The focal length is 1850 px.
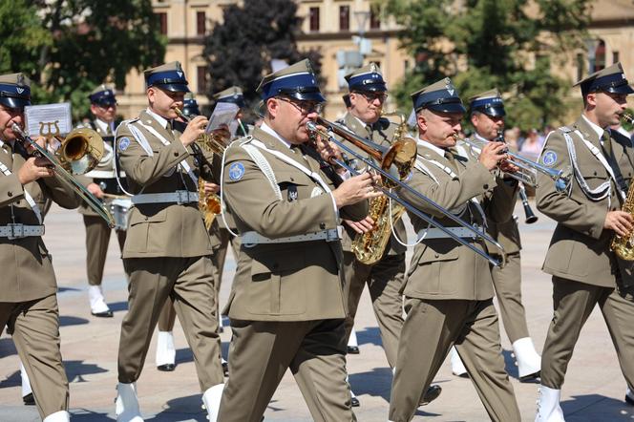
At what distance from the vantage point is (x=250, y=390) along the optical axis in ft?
29.5

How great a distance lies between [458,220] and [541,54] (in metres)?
70.5

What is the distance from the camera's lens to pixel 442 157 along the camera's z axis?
1044 centimetres

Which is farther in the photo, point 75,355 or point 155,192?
point 75,355

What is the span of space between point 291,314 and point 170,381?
5369mm

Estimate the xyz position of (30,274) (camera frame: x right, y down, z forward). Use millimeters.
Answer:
(-1663, 368, 10737)

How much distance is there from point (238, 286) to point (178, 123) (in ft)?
11.7

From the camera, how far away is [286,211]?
864cm

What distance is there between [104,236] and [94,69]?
5052 centimetres

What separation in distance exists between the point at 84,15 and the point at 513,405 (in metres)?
62.1

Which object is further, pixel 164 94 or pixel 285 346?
pixel 164 94

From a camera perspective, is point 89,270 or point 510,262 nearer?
point 510,262

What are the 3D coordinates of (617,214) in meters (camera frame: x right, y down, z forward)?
(1.82, 0.02, 11.23)

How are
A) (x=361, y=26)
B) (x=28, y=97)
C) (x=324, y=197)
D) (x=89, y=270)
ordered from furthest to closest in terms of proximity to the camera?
(x=361, y=26), (x=89, y=270), (x=28, y=97), (x=324, y=197)

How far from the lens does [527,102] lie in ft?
248

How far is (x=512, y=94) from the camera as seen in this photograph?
79683 mm

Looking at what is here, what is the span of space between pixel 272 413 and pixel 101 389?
1.89m

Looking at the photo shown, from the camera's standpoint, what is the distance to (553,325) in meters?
11.7

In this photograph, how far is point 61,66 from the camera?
69797 millimetres

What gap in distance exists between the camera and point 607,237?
11570 mm

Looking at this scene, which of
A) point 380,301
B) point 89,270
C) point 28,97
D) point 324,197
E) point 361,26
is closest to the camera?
point 324,197

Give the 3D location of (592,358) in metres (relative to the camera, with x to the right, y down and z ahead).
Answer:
(2.25, 1.20, 15.12)

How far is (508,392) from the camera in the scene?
1006 centimetres
